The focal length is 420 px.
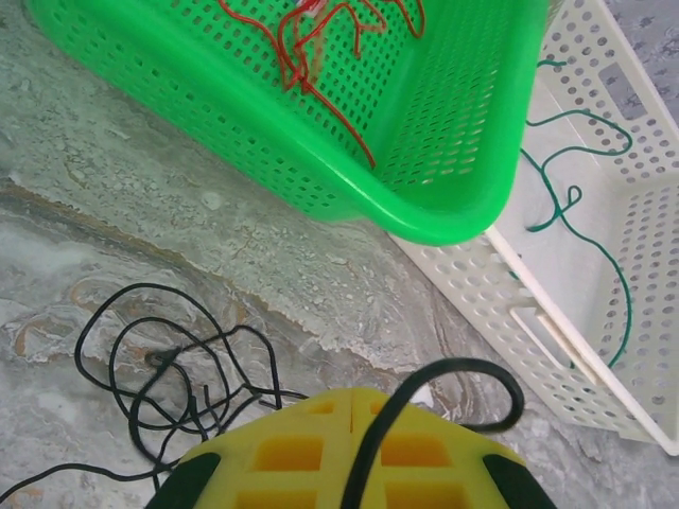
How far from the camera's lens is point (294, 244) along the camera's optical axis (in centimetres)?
24.5

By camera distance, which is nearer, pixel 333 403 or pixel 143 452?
pixel 333 403

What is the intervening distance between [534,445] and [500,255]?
196mm

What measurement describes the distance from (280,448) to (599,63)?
49.8 cm

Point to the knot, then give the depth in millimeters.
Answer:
(166,365), 193 millimeters

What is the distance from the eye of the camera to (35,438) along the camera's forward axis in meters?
0.162

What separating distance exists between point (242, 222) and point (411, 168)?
0.105 metres

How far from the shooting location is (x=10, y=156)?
6.96 inches

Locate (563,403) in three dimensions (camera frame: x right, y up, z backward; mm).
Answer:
(170, -115, -320)

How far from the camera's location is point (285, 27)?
0.266 m

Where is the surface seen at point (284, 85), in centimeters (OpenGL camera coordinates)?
(-3.7, 10.4, -25.5)

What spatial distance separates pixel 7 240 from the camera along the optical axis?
0.559ft

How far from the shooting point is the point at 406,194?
9.36 inches

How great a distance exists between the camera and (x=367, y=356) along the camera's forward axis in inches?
10.11

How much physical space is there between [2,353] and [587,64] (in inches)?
20.59

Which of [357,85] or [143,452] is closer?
[143,452]

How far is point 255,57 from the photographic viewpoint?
24.8 centimetres

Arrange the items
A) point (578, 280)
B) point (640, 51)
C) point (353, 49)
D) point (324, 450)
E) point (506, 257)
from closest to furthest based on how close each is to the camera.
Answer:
point (324, 450) < point (506, 257) < point (353, 49) < point (578, 280) < point (640, 51)
